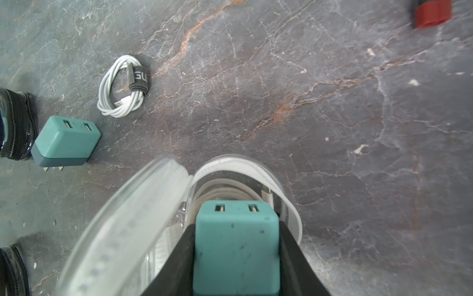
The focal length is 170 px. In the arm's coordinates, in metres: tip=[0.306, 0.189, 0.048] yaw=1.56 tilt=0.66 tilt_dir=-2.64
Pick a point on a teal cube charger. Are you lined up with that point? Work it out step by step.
Teal cube charger: pixel (68, 138)
Spot straight below the gripper: (233, 237)
Gap right in the image ≈ -0.181 m
Gap up in the image ≈ 0.061 m
Image right, in the arm's axes = (cos(yaw), sin(yaw)) = (cos(1.56), sin(1.56)) = (0.011, 1.000)
Image up, in the arm's axes = (-sin(yaw), cos(yaw)) = (-1.000, 0.011)
Move = gap right × image right + gap up × image up = -0.181 × (0.011, 1.000) + 0.061 × (-1.000, 0.011) = (-0.063, -0.180) m
Goal = tip + move = (0.306, 0.189) + (-0.063, -0.180) = (0.243, 0.009) m
Length of the move = √((-0.063)² + (-0.180)²) = 0.191 m
Lined up (within 0.02 m)? 0.191 ≥ 0.02, so no
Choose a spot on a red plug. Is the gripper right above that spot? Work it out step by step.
Red plug: pixel (427, 10)
Spot straight below the gripper: (233, 237)
Gap right in the image ≈ 0.108 m
Gap up in the image ≈ 0.120 m
Image right, in the arm's axes = (cos(yaw), sin(yaw)) = (cos(1.56), sin(1.56)) = (0.011, 1.000)
Image up, in the arm's axes = (-sin(yaw), cos(yaw)) = (-1.000, 0.011)
Move = gap right × image right + gap up × image up = 0.108 × (0.011, 1.000) + 0.120 × (-1.000, 0.011) = (-0.119, 0.109) m
Goal = tip + move = (0.306, 0.189) + (-0.119, 0.109) = (0.187, 0.298) m
Length of the move = √((-0.119)² + 0.109²) = 0.161 m
Lined up (within 0.02 m)? 0.161 ≥ 0.02, so no
